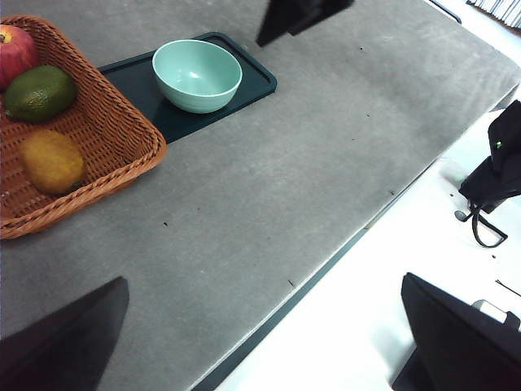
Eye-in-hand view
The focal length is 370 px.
(1) Say whether the golden oval fruit appears up or down from the green fruit at (x=40, y=93) in the image.
Solution: down
(2) Is the green fruit at (x=40, y=93) positioned to the right of the end effector? Write 1 for yes and 0 for no.
Solution: 0
(3) What horizontal direction in the frame should the golden oval fruit be shifted so that it lines up with the gripper?
Solution: right
(4) Quick check: if the gripper pushes 800 mm straight ahead, do the fingertips go beyond the green fruit at (x=40, y=93)? Write 1 for yes and 0 for no.
Solution: 1
